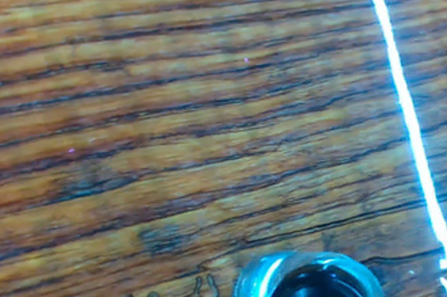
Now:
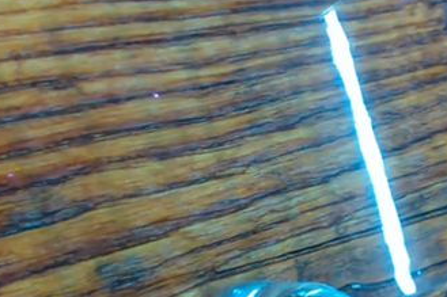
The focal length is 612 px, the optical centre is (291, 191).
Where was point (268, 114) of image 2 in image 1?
[300, 96]
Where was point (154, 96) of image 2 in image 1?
[194, 79]
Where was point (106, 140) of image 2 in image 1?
[150, 118]
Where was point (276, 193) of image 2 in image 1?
[306, 170]
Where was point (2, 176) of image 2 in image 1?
[57, 149]
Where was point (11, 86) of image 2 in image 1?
[67, 67]
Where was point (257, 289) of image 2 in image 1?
[283, 258]
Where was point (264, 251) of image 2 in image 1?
[292, 224]
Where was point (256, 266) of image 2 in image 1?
[284, 237]
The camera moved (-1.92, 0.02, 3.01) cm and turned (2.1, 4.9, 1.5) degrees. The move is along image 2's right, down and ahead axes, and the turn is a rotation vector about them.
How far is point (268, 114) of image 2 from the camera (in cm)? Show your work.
In image 1: (300, 96)
Lens distortion: small
With the camera's turn undone = (300, 96) rotated by (-2.1, -4.9, -1.5) degrees = (245, 119)
Shift in x = 245 − 268 = -23 px
Pixels from centre = 245 − 291 = -46 px
Depth = (focal length × move right − pixels from centre × move ahead) / shift = (612 × (-1.92) − (-46) × 3.01) / (-23) = (-1175.04 − (-138.46)) / (-23) = -1036.58 / (-23) = 45.1 cm
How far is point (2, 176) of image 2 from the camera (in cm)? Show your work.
In image 1: (57, 149)
Lens distortion: small
With the camera's turn undone = (57, 149) rotated by (-2.1, -4.9, -1.5) degrees = (-5, 177)
Shift in x = -5 − 2 = -7 px, too small to triangulate
Estimated depth ≈ 35.8 cm
